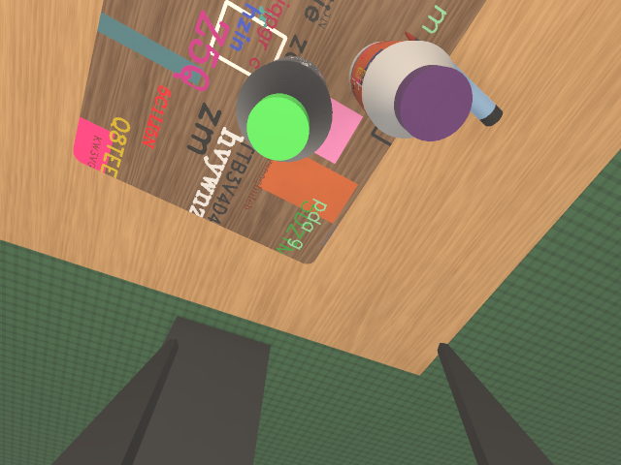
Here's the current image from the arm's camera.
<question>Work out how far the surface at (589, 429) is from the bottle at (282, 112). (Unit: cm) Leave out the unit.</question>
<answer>242.3</answer>
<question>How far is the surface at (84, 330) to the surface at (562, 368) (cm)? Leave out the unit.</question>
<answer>212.1</answer>
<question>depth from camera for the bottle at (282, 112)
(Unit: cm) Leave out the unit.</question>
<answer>16.1</answer>
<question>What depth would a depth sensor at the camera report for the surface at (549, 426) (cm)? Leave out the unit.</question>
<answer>176.5</answer>
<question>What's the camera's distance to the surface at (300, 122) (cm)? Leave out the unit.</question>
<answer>16.3</answer>
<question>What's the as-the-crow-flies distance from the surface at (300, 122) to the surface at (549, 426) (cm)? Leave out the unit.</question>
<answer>228.0</answer>
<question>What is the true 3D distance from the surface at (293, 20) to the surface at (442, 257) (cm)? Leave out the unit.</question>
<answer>25.4</answer>
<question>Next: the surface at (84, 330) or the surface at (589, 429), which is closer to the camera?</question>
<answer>surface at (84, 330)</answer>
